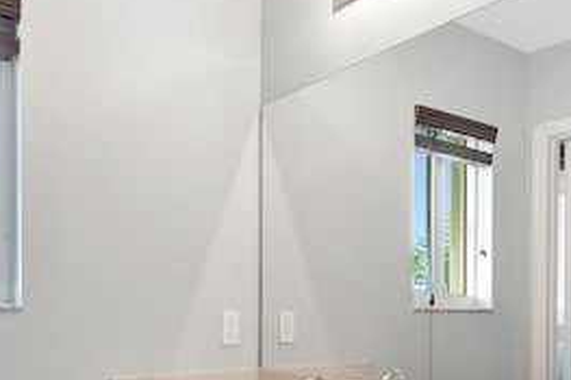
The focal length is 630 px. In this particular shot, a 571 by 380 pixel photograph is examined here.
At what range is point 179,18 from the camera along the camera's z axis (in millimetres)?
2153

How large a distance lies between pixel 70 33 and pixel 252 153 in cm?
72

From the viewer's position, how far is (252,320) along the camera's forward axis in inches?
85.3

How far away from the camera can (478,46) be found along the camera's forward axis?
172cm

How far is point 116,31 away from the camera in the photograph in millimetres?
1992

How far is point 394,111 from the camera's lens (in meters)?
1.92

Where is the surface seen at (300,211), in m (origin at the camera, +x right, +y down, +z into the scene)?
(0.04, 0.08, 2.15)

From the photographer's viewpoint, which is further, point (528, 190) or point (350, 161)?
point (350, 161)

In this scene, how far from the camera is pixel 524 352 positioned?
1.51m

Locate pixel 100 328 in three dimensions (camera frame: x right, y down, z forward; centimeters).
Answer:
(-56, 42, 180)

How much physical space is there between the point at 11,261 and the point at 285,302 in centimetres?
90

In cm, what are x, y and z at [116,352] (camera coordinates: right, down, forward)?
(-52, 50, 182)

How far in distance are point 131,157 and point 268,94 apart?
1.92ft

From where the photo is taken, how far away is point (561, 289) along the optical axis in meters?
1.50

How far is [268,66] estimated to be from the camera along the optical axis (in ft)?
7.59

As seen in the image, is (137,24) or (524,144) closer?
(524,144)

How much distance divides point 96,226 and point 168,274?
0.93 feet

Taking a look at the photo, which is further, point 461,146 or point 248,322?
point 248,322

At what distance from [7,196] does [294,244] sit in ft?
3.05

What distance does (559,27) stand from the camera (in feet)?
5.13

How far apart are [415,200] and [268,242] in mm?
574
